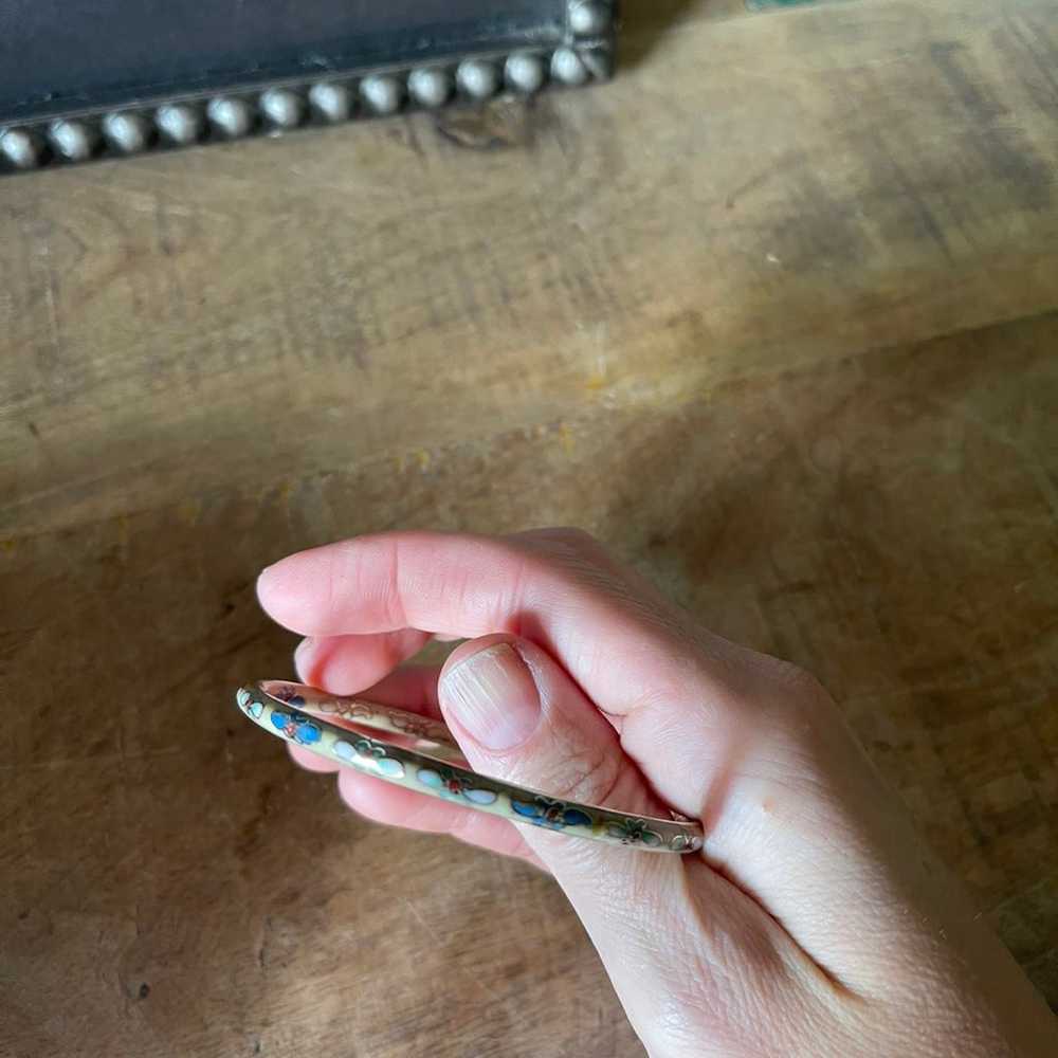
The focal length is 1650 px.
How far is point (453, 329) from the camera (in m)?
0.32
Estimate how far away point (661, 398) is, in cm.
31.5
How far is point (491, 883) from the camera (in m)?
0.28
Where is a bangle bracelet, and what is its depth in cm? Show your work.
Location: (439, 765)
Edge pixels: (236, 692), (696, 851)
Span in pixels = √((696 − 236)² + (851 − 692)²) = 487 px
Physical span ≈ 6.7 cm
Distance from the camera = focal length × physical span ÷ span in pixels = 1650 × 6.7 ÷ 487 = 22.7 cm
